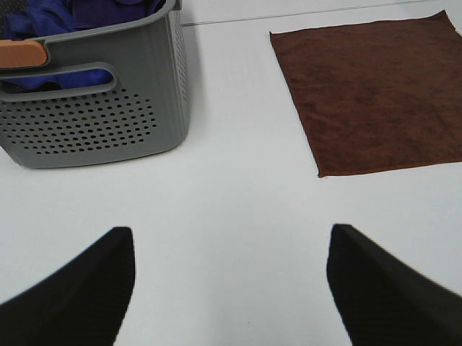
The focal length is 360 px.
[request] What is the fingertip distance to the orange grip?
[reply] roughly 11.5 in
